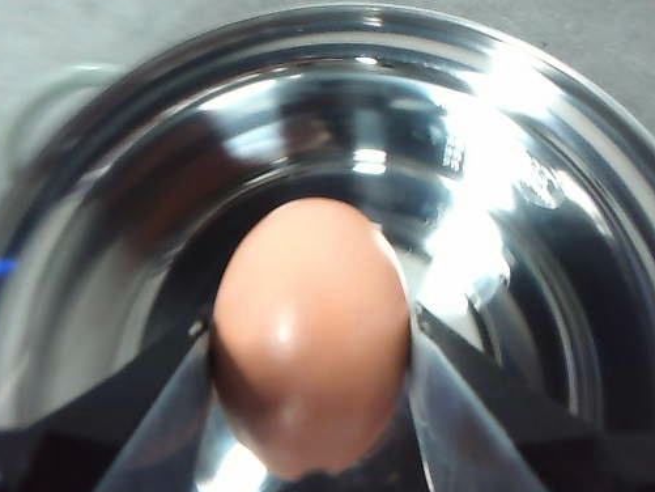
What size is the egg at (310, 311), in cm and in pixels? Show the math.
True size: about 5.4 cm
Edges: (310, 199), (310, 471)
Size in the image = 471 - 199 = 272 px
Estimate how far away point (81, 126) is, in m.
0.223
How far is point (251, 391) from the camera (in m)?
0.108
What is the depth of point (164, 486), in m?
0.096
